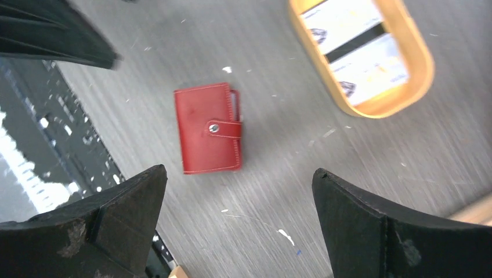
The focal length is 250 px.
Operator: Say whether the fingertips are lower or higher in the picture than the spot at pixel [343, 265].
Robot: higher
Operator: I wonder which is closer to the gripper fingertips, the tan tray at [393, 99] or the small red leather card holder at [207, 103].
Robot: small red leather card holder
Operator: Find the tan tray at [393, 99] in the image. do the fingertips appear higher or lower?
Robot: lower
